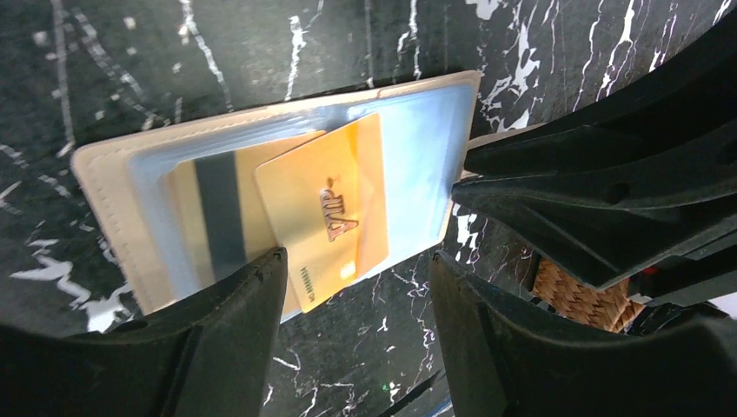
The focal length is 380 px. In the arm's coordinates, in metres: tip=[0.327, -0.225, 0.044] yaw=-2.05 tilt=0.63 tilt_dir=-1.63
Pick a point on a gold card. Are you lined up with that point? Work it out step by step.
Gold card: at (321, 182)
Spot straight below the gripper: (328, 227)
Offset right in the picture ≈ -0.001 m
Offset up in the picture ≈ 0.022 m
Picture right, in the arm's axes = (cos(yaw), sin(yaw)) = (cos(-2.05), sin(-2.05)) = (-0.461, -0.887)
Picture up, in the arm's axes = (-sin(yaw), cos(yaw)) = (0.887, -0.461)
Move = offset right · picture right + offset up · picture up = -0.001 · (-0.461, -0.887) + 0.022 · (0.887, -0.461) = (0.020, -0.009) m
Goal = tip + move = (0.327, -0.225) + (0.020, -0.009) = (0.347, -0.234) m
Length of the move = √(0.020² + (-0.009)²) = 0.022 m
Lined up (within 0.02 m)? 0.022 ≥ 0.02, so no
